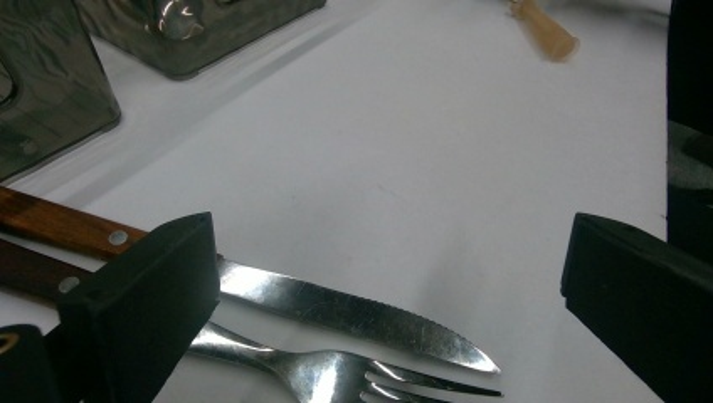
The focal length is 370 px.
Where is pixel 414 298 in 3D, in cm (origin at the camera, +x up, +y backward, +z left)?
(-3.8, -14.5, -2.3)

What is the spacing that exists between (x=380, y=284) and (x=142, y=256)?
0.318 feet

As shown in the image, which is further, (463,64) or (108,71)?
(463,64)

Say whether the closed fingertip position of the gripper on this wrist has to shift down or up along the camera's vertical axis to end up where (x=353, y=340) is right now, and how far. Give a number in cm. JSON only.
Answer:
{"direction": "down", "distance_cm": 4.2}

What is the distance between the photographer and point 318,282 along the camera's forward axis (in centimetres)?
14.3

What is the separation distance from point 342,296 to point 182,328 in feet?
0.239

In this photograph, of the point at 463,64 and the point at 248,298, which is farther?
the point at 463,64

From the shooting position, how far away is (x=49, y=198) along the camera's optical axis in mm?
150

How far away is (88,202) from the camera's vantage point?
15.1 centimetres

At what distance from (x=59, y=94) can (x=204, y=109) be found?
0.202ft

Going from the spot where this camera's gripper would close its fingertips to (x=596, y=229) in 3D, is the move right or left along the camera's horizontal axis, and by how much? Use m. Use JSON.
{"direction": "right", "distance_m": 0.042}

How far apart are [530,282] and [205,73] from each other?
0.677ft

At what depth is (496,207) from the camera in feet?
0.594

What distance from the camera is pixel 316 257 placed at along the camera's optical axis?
15.0 centimetres

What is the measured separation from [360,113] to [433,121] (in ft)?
0.142

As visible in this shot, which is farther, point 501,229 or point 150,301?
point 501,229

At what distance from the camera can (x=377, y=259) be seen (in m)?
0.153

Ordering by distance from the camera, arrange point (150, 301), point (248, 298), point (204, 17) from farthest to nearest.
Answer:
point (204, 17)
point (248, 298)
point (150, 301)

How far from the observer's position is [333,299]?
0.137 metres

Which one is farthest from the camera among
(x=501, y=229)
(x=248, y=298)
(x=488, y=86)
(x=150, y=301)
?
(x=488, y=86)

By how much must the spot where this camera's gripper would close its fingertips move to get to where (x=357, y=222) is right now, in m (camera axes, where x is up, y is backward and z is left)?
(-0.002, -0.050, 0.009)

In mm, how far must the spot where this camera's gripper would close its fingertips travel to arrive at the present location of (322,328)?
48

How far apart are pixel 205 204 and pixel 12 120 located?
0.077m

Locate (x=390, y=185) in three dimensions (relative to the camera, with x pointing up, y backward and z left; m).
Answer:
(0.008, -0.180, -0.017)

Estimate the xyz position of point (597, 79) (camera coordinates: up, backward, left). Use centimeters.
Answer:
(9.4, -27.7, -18.4)

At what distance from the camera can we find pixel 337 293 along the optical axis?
0.139m

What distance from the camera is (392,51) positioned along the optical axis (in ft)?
0.854
